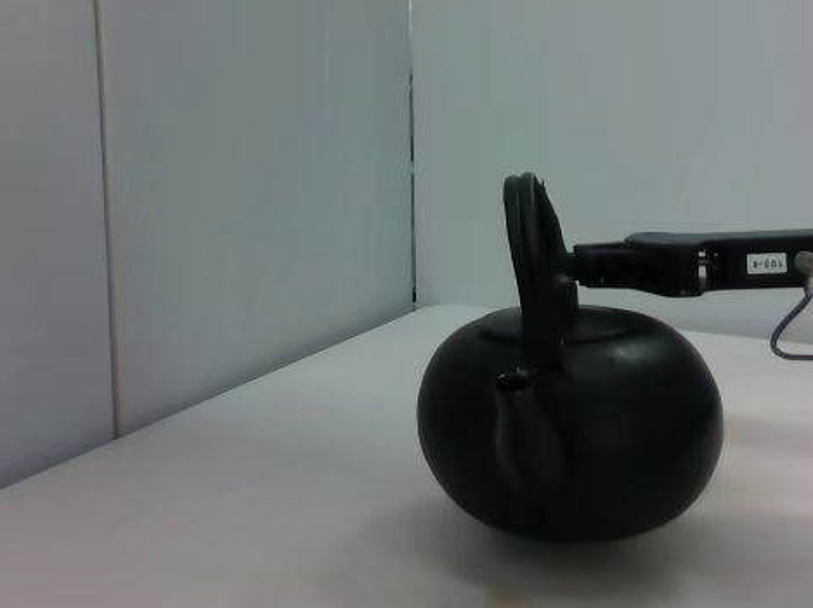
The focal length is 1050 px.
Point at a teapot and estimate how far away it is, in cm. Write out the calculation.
Pixel: (590, 442)
Edges: (442, 486), (631, 312)
Span in the image = sqrt((631 - 442)^2 + (486 - 312)^2) = 257 px
True span ≈ 11.1 cm
Depth = focal length * true span / span in the image = 1050 * 11.1 / 257 = 45.4 cm
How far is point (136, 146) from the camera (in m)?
0.661
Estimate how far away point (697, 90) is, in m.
0.844
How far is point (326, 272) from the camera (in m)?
0.861
